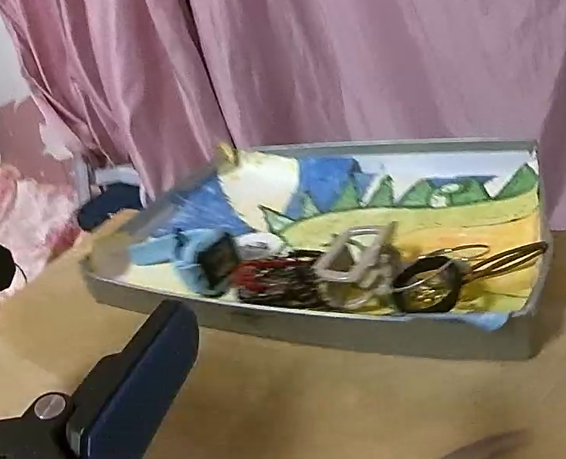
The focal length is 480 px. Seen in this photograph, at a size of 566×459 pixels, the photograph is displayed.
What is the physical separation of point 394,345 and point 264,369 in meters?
0.080

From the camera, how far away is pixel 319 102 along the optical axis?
965 mm

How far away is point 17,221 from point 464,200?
1.577 metres

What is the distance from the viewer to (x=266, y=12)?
2.897ft

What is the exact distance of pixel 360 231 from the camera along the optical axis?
0.328 m

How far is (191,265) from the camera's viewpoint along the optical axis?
1.103 ft

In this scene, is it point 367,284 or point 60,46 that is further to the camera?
point 60,46

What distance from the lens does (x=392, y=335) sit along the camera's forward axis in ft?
0.812

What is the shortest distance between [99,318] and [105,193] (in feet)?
2.906

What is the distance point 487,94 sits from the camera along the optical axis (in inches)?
29.51

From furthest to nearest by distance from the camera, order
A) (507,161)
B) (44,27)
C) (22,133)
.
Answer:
(22,133) > (44,27) > (507,161)

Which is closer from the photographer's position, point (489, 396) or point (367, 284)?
point (489, 396)

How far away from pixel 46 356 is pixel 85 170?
100.1 centimetres

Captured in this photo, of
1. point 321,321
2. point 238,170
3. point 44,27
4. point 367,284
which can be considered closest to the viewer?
point 321,321

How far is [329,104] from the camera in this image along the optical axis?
3.155 feet

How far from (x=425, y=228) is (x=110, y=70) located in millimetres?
785

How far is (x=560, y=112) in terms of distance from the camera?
2.276 ft

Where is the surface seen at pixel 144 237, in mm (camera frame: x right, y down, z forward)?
(-135, 10, 447)

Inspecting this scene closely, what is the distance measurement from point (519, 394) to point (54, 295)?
40.0cm

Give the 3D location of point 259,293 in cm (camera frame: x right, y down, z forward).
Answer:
(-1.6, 4.2, 31.4)

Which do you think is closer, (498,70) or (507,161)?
(507,161)

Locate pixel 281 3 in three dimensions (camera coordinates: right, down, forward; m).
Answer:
(-0.019, -0.448, 0.878)

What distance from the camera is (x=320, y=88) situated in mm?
950
